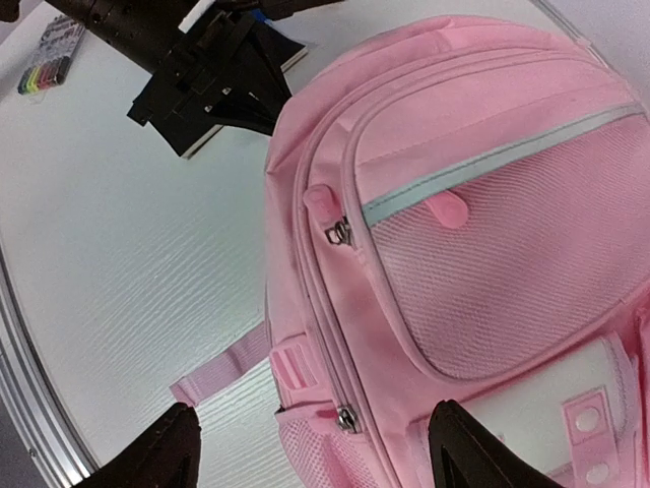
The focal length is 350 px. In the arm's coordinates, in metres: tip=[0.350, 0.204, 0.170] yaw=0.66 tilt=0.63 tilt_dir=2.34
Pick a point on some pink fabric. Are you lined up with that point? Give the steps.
Pink fabric: at (215, 375)
Where the gripper would land if it went straight down: (338, 346)
Offset right in the image ~ -0.102 m
Offset up in the image ~ -0.029 m
Image right, in the arm's axes = (cos(yaw), sin(yaw)) = (cos(0.66), sin(0.66)) = (0.790, 0.613)
Image up, in the arm's axes = (-sin(yaw), cos(yaw)) = (-0.613, 0.790)
Move = offset right * image right + offset up * image up = -0.102 * (0.790, 0.613) + (-0.029) * (-0.613, 0.790) = (-0.063, -0.085) m
Goal = tip + move = (0.350, 0.204) + (-0.063, -0.085) = (0.287, 0.119) m
Distance to move = sqrt((-0.063)**2 + (-0.085)**2) = 0.106 m
Lined up (within 0.02 m)? 0.106 >= 0.02, so no
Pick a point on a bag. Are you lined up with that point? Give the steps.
Bag: at (459, 170)
Where the gripper would land if it went straight down: (338, 346)
Offset right in the image ~ 0.062 m
Offset up in the image ~ 0.094 m
Image right, in the arm's axes = (cos(yaw), sin(yaw)) = (cos(0.66), sin(0.66)) = (0.790, 0.613)
Image up, in the arm's axes = (-sin(yaw), cos(yaw)) = (-0.613, 0.790)
Move = offset right * image right + offset up * image up = 0.062 * (0.790, 0.613) + 0.094 * (-0.613, 0.790) = (-0.009, 0.112) m
Goal = tip + move = (0.350, 0.204) + (-0.009, 0.112) = (0.341, 0.316) m
Distance to move = sqrt((-0.009)**2 + 0.112**2) = 0.112 m
Lined up (within 0.02 m)? 0.112 >= 0.02, so no
